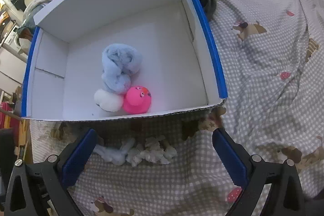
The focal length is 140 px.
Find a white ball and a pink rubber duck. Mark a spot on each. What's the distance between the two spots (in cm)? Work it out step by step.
White ball: pixel (108, 100), depth: about 19.0 cm
Pink rubber duck: pixel (137, 100), depth: about 19.8 cm
Offset across the image: about 4.2 cm
Depth offset = 19.8 - 19.0 = 0.8 cm
Straight-line distance = sqrt(offset across the image^2 + depth offset^2) = sqrt(4.2^2 + 0.8^2) = 4.3 cm
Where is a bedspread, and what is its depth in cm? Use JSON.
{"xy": [270, 68], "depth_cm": 17.0}
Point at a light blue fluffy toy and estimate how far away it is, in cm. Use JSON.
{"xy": [120, 66], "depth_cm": 20.2}
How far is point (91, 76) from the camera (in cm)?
28.0
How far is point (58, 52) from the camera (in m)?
0.295
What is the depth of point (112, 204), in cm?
15.4
